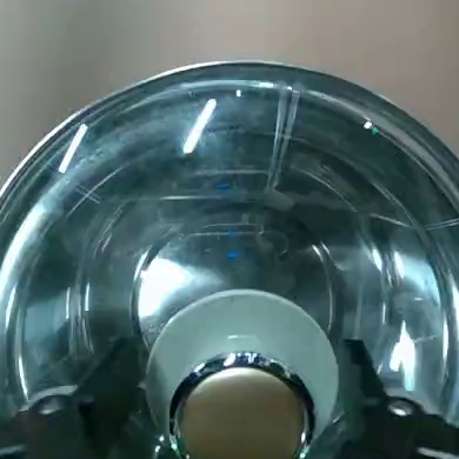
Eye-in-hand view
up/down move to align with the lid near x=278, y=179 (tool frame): up 57 millimetres
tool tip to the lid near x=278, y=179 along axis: 58 millimetres
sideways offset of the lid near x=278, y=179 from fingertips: right 13 millimetres
